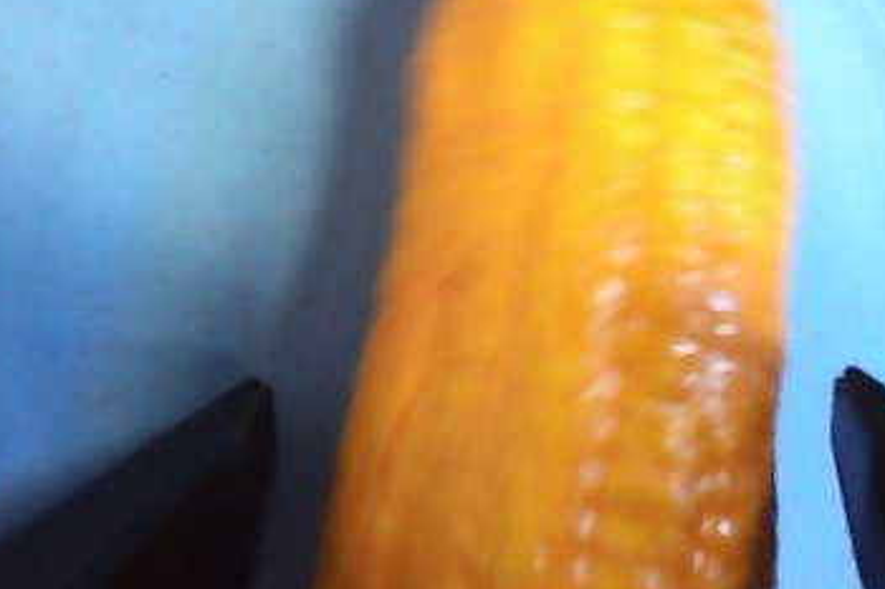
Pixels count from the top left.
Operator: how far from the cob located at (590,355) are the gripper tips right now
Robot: 0.017 metres
